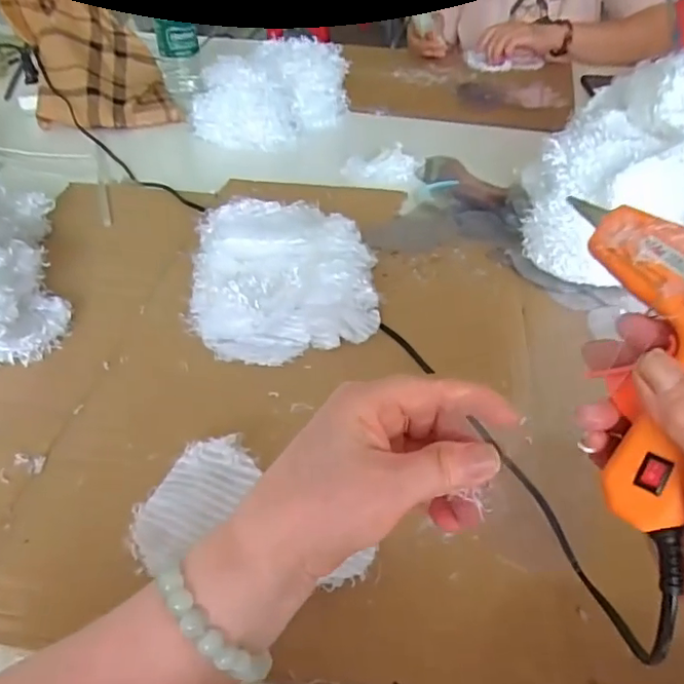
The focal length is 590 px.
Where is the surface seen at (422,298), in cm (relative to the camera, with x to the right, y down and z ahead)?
(7.9, -4.3, 57.3)

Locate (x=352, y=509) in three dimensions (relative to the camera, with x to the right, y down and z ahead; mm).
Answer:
(4, 69, 240)

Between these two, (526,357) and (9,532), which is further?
(526,357)

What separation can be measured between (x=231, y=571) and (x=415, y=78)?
3.328 ft

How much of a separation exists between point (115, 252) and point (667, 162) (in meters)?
0.541

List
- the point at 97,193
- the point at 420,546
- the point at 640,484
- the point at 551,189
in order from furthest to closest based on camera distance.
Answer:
the point at 97,193
the point at 551,189
the point at 420,546
the point at 640,484

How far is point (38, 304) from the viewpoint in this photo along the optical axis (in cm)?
52.7

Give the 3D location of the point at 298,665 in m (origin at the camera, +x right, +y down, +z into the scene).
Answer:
(-0.024, 0.174, 0.317)

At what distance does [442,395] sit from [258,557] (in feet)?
0.342

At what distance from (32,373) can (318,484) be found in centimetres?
35.3

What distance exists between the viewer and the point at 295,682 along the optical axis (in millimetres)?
308

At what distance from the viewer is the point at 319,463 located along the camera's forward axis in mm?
247

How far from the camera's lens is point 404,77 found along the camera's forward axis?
106.5 cm

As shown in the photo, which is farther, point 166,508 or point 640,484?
point 166,508

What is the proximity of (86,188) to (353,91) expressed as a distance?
0.532 meters

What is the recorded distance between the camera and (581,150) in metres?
0.568

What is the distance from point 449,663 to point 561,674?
0.197 ft

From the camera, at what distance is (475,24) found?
132.6cm

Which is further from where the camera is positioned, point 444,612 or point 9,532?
point 9,532

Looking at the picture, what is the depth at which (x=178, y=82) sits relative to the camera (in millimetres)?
1004

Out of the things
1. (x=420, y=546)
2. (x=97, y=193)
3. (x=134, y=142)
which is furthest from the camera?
(x=134, y=142)

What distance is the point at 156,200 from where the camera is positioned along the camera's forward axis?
71.3 cm

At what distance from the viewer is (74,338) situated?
0.523m
